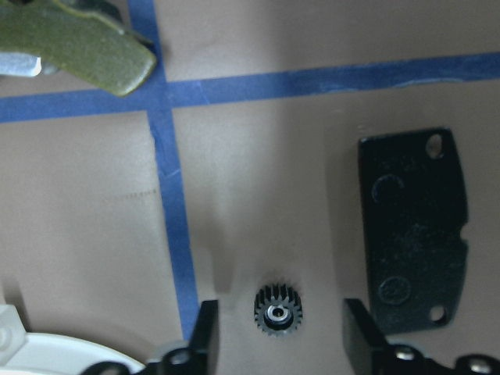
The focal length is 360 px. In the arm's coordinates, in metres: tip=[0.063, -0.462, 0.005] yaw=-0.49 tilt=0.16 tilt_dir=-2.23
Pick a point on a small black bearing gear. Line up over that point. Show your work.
Small black bearing gear: at (278, 308)
Going straight down, the gripper lands at: (279, 314)
Gap right in the image ≈ -0.001 m
Gap up in the image ≈ 0.003 m
Image right, in the arm's axes = (cos(yaw), sin(yaw)) = (cos(-0.49), sin(-0.49)) = (0.882, -0.471)
Image up, in the arm's axes = (-sin(yaw), cos(yaw)) = (0.471, 0.882)
Move = gap right · image right + gap up · image up = -0.001 · (0.882, -0.471) + 0.003 · (0.471, 0.882) = (0.001, 0.003) m
Goal = tip + move = (0.063, -0.462) + (0.001, 0.003) = (0.064, -0.459) m
Length of the move = √(0.001² + 0.003²) = 0.003 m
Lined up already (within 0.02 m)? 0.003 < 0.02, so yes
